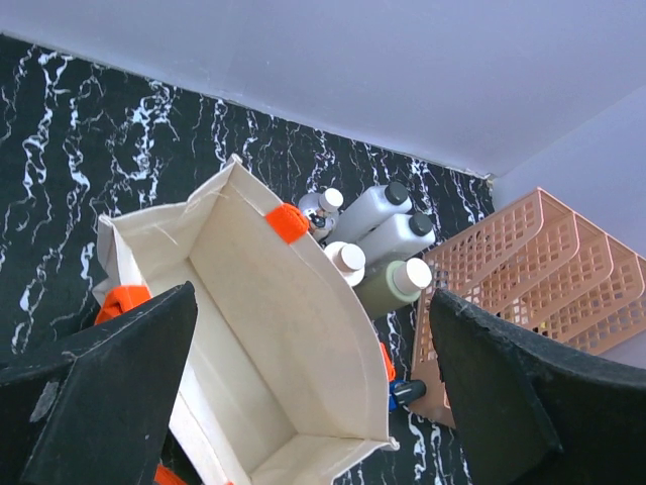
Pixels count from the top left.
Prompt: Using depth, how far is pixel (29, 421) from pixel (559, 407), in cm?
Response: Somewhere around 9.4 centimeters.

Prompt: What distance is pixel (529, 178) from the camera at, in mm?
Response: The camera is 1030 millimeters from pixel (529, 178).

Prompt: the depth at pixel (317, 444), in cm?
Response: Roughly 47.6 centimeters.

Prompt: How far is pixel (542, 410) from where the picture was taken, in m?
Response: 0.076 meters or so.

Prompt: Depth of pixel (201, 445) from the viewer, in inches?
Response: I'd say 12.2 inches.

